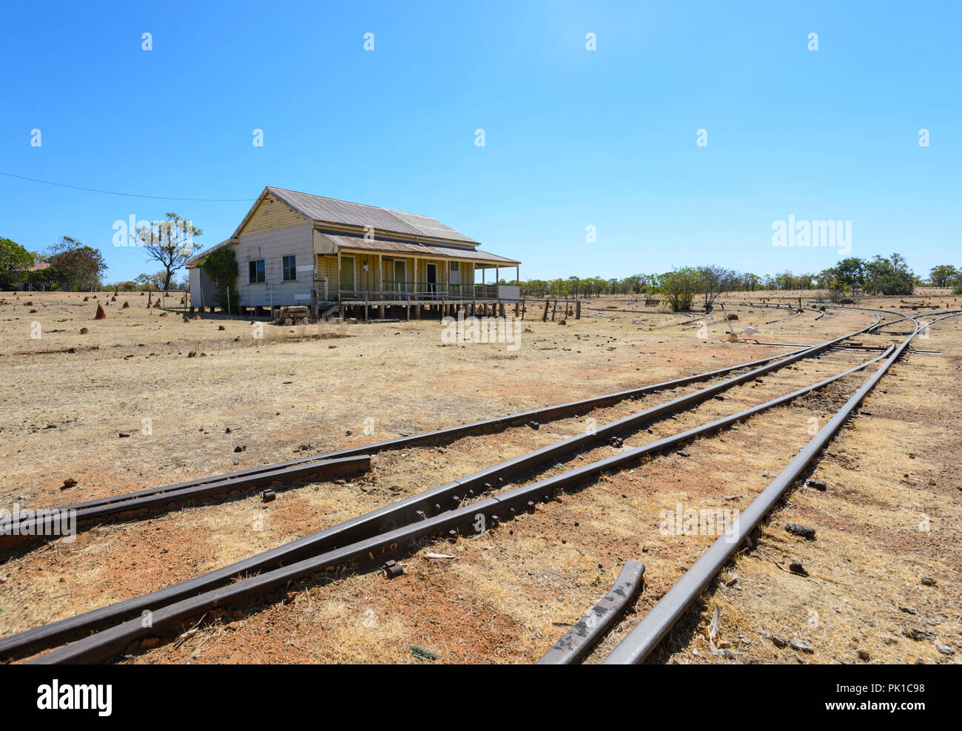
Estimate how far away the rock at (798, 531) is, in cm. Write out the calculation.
Opposite edges: (784, 526), (815, 535)
Real span: about 23.9 cm
Span in pixels = sqrt((815 - 784)^2 + (535 - 526)^2) = 32 px
Focal length: about 490 px
Distance = focal length * real span / span in pixels = 490 * 23.9 / 32 = 366.0 cm
